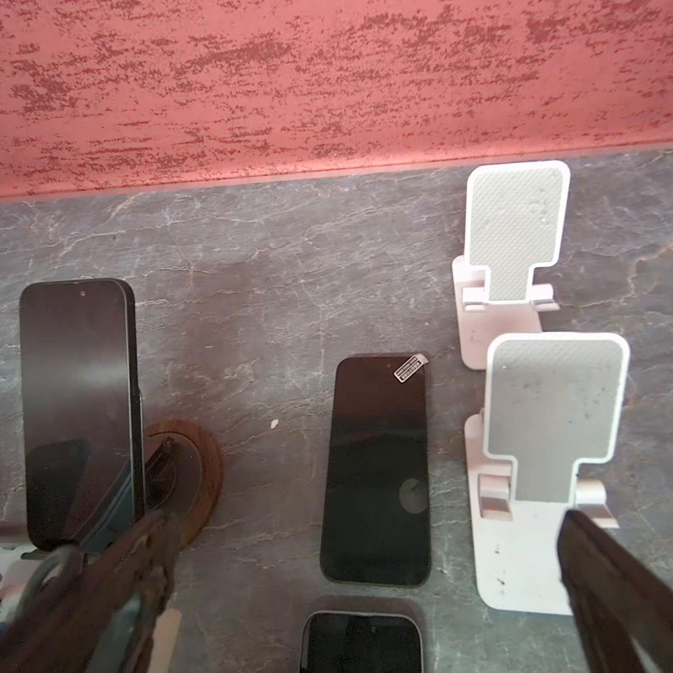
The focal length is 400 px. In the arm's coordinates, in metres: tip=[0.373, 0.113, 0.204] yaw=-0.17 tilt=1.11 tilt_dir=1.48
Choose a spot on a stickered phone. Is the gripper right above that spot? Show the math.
Stickered phone: pixel (377, 469)
Where the gripper would land: (402, 587)
Offset right in the image: about -0.012 m
Offset up in the image: about 0.066 m
Image right, in the arm's axes = (cos(yaw), sin(yaw)) = (cos(-0.17), sin(-0.17)) = (0.986, -0.169)
Image up, in the arm's axes = (-sin(yaw), cos(yaw)) = (0.169, 0.986)
Move = offset right * image right + offset up * image up = -0.012 * (0.986, -0.169) + 0.066 * (0.169, 0.986) = (-0.001, 0.067) m
Goal = tip + move = (0.373, 0.113) + (-0.001, 0.067) = (0.372, 0.180) m
Length of the move = sqrt((-0.001)^2 + 0.067^2) = 0.067 m
Lined up (within 0.02 m)? 0.067 >= 0.02, so no
